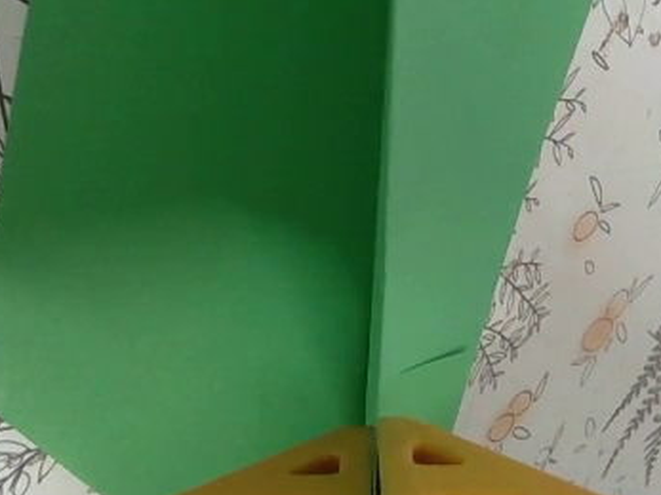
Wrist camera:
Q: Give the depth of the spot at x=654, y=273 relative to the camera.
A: 8.1in
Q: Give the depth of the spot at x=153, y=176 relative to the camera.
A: 3.9in
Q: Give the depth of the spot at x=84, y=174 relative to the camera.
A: 3.8in
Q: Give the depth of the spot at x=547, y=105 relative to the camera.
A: 5.6in
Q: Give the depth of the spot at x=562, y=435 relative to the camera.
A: 8.7in
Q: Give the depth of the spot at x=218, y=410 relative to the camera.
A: 4.8in
